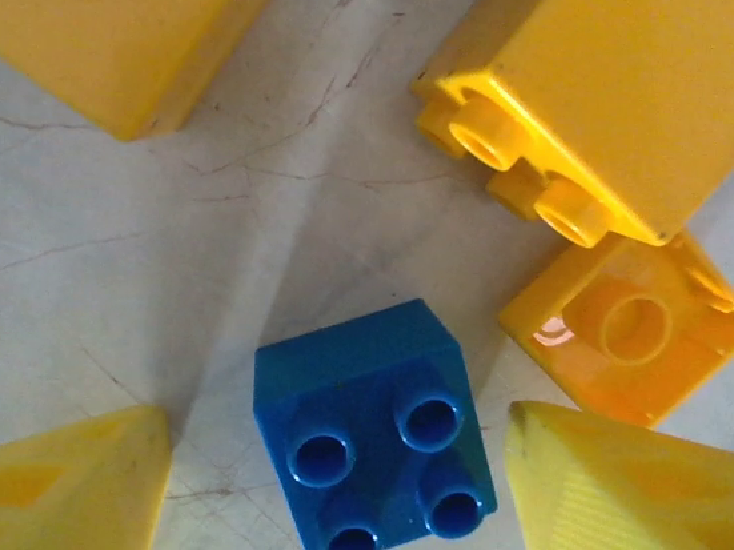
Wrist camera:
What move in the plane normal to the approach direction makes the tool tip face the upturned yellow brick located at [632, 330] head-on, in millimetres? No need to be exact. Use signs: + is right and up.
[50, 18]
I'm aiming for the tall yellow brick located at [608, 57]: left or right from here?
right
As seen by the hand camera, should the hand move up or down to line up on the tall yellow brick located at [608, 57]?
up
Q: lateral offset of the small blue four-stud brick located at [372, 442] from the end effector's fingertips. I need it in millimetres. No need to be exact. Positive means right.
5
Depth reading at the tall yellow brick located at [608, 57], in millimetres? No need to be exact.
56
